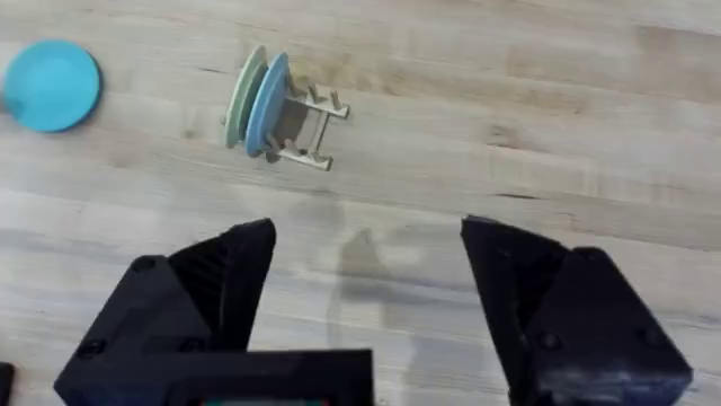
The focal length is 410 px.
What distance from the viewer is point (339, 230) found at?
19.40 inches

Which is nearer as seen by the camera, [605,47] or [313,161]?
[313,161]

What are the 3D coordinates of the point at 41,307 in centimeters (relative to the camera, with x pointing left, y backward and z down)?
(37.9, -48.0, 12.9)

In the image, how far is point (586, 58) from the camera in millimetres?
518

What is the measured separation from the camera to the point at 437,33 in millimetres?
520

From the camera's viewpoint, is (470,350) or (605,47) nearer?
(470,350)

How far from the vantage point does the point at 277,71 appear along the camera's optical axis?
0.40m

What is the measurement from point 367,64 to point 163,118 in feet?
0.85

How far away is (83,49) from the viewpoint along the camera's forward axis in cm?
50.7

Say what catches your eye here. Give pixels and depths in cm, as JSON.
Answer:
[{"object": "pale green plate", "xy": [243, 96], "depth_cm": 39.8}, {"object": "bluish plate", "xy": [268, 102], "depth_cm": 39.9}, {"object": "small wooden dish rack", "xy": [310, 124], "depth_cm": 50.6}, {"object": "turquoise-blue plate", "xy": [51, 84], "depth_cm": 50.5}]

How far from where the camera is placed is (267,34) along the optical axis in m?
0.52

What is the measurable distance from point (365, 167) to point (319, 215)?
8.1 centimetres

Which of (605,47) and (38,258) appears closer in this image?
(38,258)

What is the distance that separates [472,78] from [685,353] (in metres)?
0.41

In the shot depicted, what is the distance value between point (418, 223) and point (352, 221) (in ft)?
0.26

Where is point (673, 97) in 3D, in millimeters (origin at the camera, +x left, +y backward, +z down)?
(-384, -513, -124)

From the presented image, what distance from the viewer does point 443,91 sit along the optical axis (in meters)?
0.51

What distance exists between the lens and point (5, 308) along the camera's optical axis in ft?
1.57
